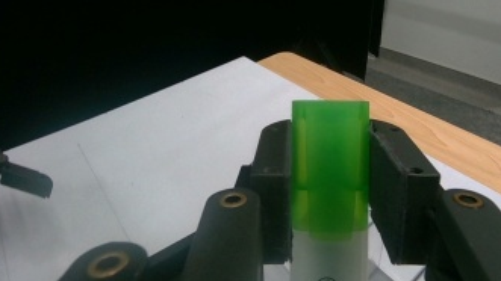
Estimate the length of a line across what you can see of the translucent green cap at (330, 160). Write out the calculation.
Actual size: about 3.8 cm
Opposite edges: (330, 101), (330, 237)
Size in the image = 237 - 101 = 136 px
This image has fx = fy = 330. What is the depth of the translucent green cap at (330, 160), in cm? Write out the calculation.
Distance = focal length * actual size / size in the image = 330 * 3.8 / 136 = 9.2 cm
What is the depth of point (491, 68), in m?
1.596
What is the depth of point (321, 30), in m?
1.471
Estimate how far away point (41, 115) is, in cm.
78.5
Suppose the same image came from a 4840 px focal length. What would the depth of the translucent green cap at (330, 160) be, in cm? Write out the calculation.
Distance = focal length * actual size / size in the image = 4840 * 3.8 / 136 = 135.2 cm
